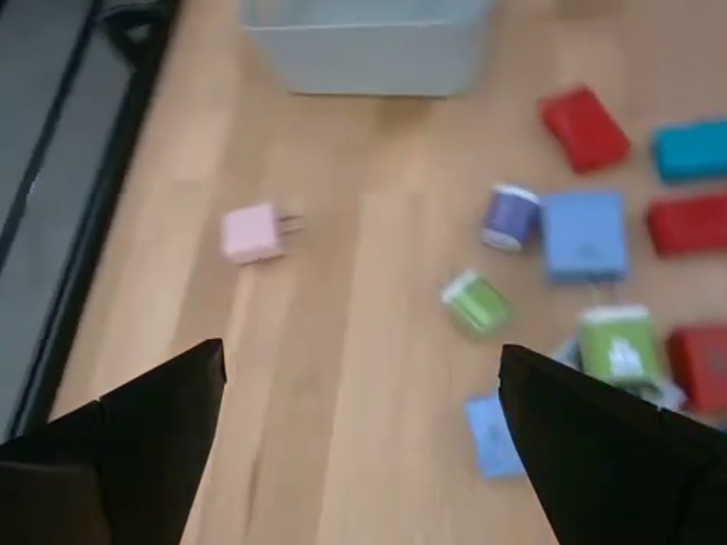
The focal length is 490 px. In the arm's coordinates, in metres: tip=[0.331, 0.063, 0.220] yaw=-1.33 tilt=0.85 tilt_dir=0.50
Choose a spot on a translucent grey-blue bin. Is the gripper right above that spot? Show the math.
Translucent grey-blue bin: at (388, 47)
Where the gripper would land: (432, 464)
Error right in the picture: about 0.005 m (measured in the arm's xy plane; from this camera angle, the point appears left of the landing spot)
Error up in the picture: about 0.283 m
Picture right, in the arm's axes = (cos(yaw), sin(yaw)) = (cos(-1.33), sin(-1.33)) = (0.238, -0.971)
Picture up, in the arm's axes = (-sin(yaw), cos(yaw)) = (0.971, 0.238)
Move = error right * picture right + error up * picture up = 0.005 * (0.238, -0.971) + 0.283 * (0.971, 0.238) = (0.276, 0.062) m
New position = tip + move = (0.331, 0.063) + (0.276, 0.062) = (0.607, 0.125) m
Length of the move = sqrt(0.276^2 + 0.062^2) = 0.283 m
Lined up (within 0.02 m)? 0.283 >= 0.02, so no
